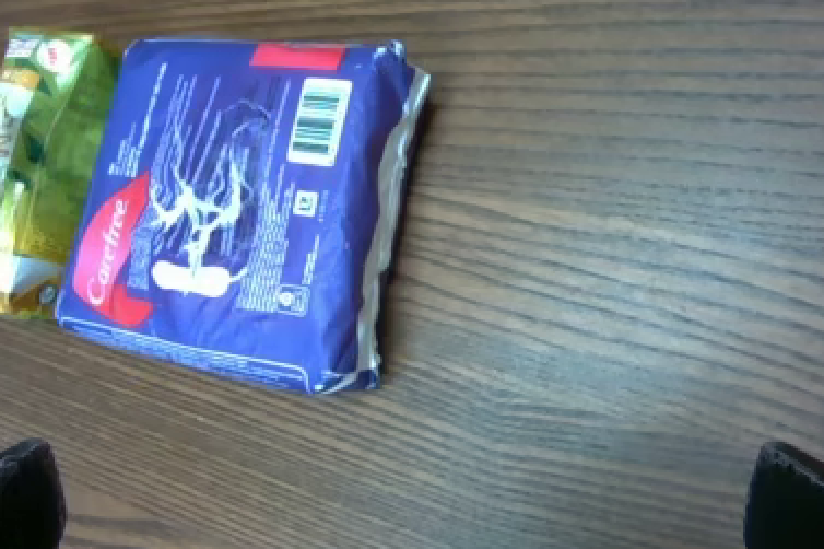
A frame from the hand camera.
open gripper how much for the packet seen at (243, 204) (centimetres)? Round it.
12 cm.
distance from camera to the packet seen at (243, 204) (centimetres)? Round it.
26 cm.
i need the depth for the barcode
Use centimetres. Round it.
26 cm.
